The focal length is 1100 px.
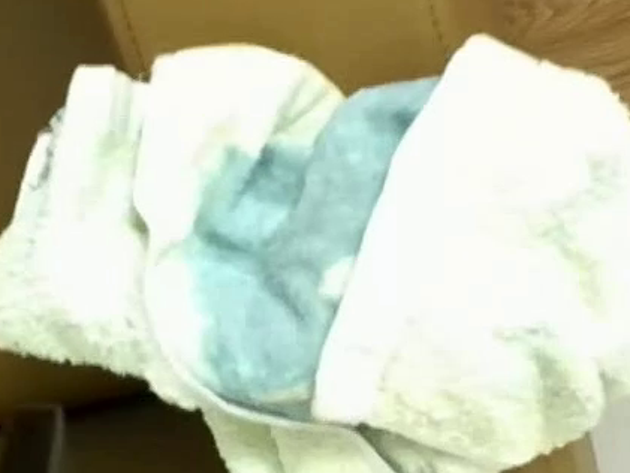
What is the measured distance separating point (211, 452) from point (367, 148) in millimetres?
384

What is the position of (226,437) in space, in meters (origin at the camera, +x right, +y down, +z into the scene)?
(-0.029, 0.067, 0.361)

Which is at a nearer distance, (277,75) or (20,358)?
(277,75)

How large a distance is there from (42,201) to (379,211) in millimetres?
113

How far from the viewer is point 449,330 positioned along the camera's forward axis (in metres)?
0.316

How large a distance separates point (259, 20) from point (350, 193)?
68mm

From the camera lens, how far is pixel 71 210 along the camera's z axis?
338 mm

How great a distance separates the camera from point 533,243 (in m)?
0.323

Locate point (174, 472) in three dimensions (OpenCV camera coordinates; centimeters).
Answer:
(-8.6, 14.4, 65.8)

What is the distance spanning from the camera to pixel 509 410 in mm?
328

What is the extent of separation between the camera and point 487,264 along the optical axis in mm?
320

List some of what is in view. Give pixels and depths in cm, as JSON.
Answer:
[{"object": "cloth", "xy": [292, 241], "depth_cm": 32.6}]

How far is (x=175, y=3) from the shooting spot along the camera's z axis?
35.2cm

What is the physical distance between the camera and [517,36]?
103.2cm

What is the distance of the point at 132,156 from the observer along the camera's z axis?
33.8 centimetres

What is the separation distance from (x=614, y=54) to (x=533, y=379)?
0.754 m
